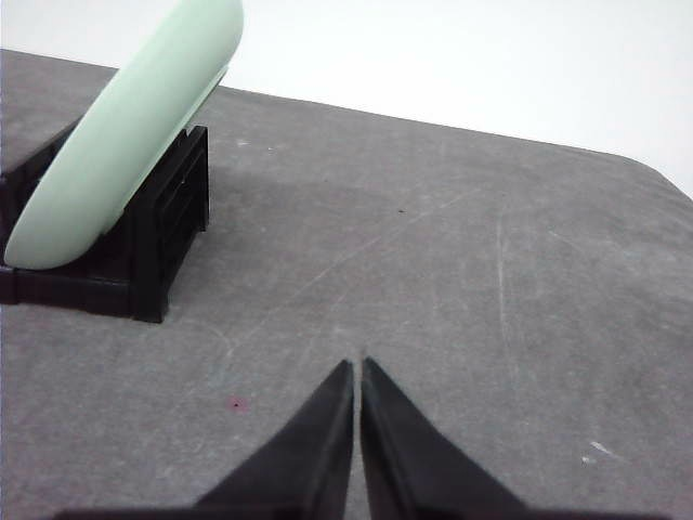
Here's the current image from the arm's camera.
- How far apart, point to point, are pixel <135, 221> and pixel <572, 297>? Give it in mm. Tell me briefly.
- I'd say 315mm.
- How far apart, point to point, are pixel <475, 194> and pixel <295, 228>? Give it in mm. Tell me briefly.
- I'd say 217mm.
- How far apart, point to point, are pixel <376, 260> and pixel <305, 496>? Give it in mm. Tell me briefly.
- I'd say 317mm.
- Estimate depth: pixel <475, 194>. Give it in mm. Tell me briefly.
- Depth: 520mm.
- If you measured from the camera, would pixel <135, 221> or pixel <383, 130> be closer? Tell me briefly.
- Closer: pixel <135, 221>
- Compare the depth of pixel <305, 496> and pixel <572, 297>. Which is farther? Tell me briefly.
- Pixel <572, 297>, by depth.
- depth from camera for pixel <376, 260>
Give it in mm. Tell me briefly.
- I'd estimate 382mm.
